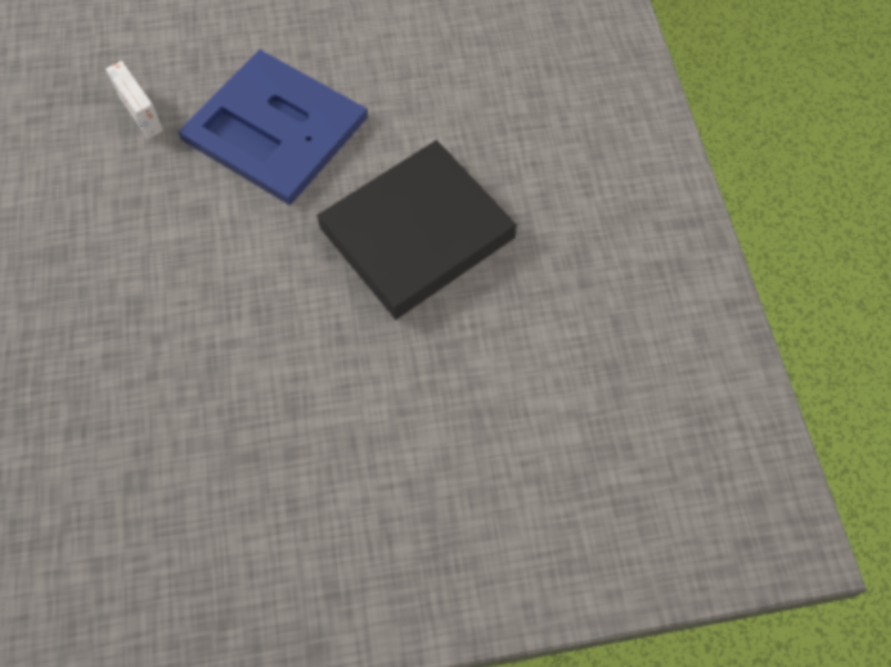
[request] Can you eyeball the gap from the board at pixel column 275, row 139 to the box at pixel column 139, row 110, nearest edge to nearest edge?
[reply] roughly 1.7 cm
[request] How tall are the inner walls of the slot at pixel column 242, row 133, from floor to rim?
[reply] roughly 0.9 cm
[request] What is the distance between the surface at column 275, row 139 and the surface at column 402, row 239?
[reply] roughly 13.9 cm
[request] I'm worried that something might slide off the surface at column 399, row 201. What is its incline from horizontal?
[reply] roughly 0°
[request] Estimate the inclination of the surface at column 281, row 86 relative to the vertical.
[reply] roughly 89°
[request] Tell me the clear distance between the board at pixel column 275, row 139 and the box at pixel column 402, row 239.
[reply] roughly 3.0 cm
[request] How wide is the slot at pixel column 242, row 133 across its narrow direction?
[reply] roughly 2.4 cm
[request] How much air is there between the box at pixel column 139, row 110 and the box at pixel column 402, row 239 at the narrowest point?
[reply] roughly 15.5 cm
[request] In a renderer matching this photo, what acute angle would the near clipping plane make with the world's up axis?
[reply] roughly 66°
